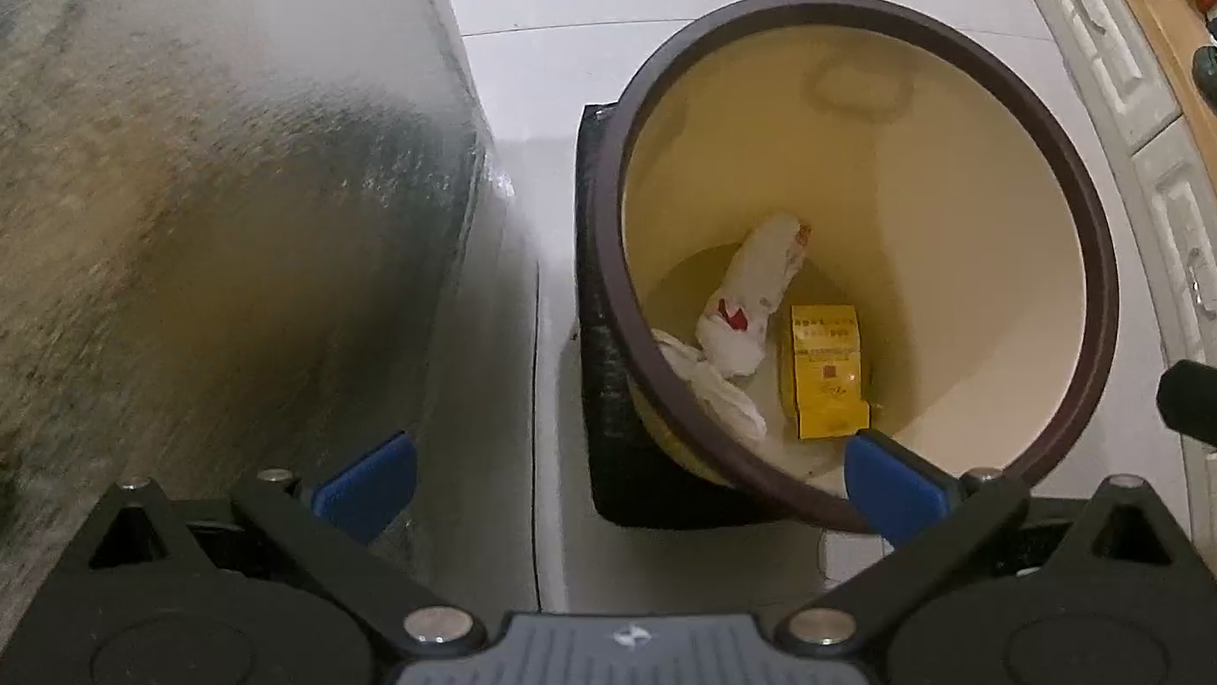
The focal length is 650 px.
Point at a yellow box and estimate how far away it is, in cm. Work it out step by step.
Pixel: (822, 365)
Opposite edges: (818, 305), (827, 436)
Size in the image = √((827 - 818)² + (436 - 305)²) = 131 px
Physical size ≈ 10.0 cm
Distance = focal length · physical size / size in the image = 650 · 10.0 / 131 = 49.6 cm
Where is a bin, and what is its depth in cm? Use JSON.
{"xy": [948, 204], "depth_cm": 36.7}
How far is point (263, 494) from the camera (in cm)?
8.6
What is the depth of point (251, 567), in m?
0.083
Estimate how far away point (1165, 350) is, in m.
0.783
